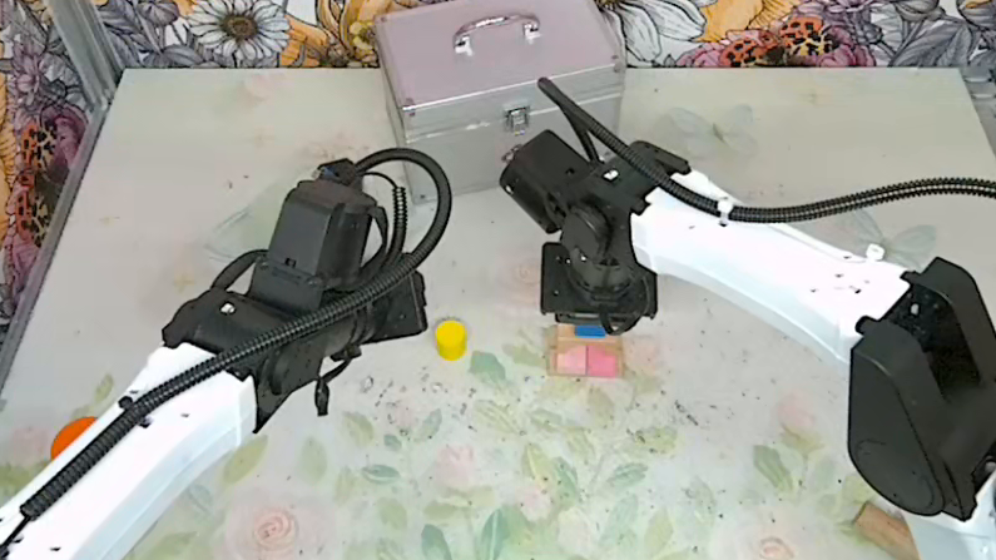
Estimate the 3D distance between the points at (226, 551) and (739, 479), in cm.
47.8
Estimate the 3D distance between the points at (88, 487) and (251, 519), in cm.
42.8
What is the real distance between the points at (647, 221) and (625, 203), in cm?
2.0
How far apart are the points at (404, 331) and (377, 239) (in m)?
0.108
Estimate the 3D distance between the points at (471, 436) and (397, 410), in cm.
7.9
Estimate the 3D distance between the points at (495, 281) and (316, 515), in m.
0.303
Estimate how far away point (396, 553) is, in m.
0.851
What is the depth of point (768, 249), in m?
0.597
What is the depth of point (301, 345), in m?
0.586
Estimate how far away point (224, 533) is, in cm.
86.0
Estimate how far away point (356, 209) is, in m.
0.644
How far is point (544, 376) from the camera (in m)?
0.967
